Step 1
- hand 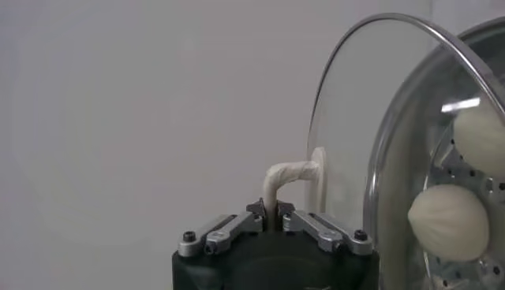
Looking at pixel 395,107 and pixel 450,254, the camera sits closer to pixel 450,254.
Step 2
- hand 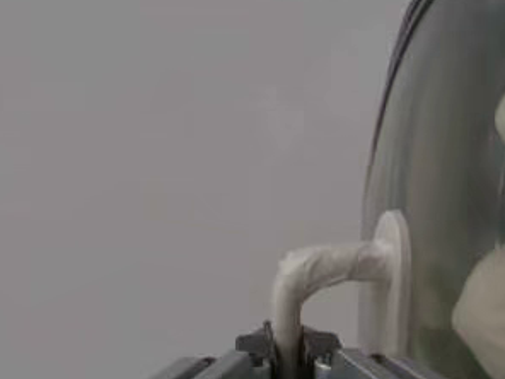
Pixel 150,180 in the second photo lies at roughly 19.7 inches from the camera.
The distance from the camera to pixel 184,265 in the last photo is 20.0 inches.
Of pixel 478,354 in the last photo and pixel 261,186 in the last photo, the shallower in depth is pixel 478,354 in the last photo.
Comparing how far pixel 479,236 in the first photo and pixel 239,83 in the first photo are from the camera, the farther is pixel 239,83 in the first photo.
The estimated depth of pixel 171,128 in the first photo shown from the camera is 19.8 inches.
